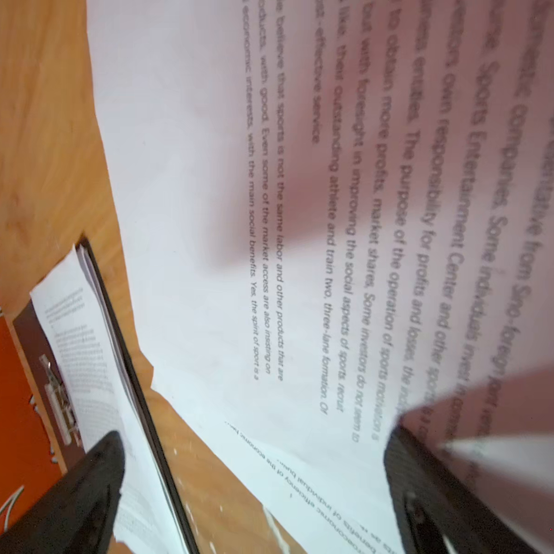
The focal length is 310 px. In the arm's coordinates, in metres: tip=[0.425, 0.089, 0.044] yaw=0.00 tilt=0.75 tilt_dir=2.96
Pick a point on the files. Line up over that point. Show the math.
Files: pixel (352, 192)
Spot straight below the gripper: (309, 389)
Error right in the image ≈ 0.010 m
Error up in the image ≈ 0.069 m
Image right, in the arm's axes = (cos(yaw), sin(yaw)) = (cos(0.00), sin(0.00)) = (1.000, 0.000)
Image up, in the arm's axes = (-sin(yaw), cos(yaw)) = (0.000, 1.000)
Move = error right · image right + error up · image up = 0.010 · (1.000, 0.000) + 0.069 · (0.000, 1.000) = (0.010, 0.069) m
Target = tip + move = (0.425, 0.089) + (0.010, 0.069) = (0.435, 0.158) m
Distance to move = √(0.010² + 0.069²) = 0.070 m
Lined up already (within 0.02 m)? 0.070 ≥ 0.02, so no
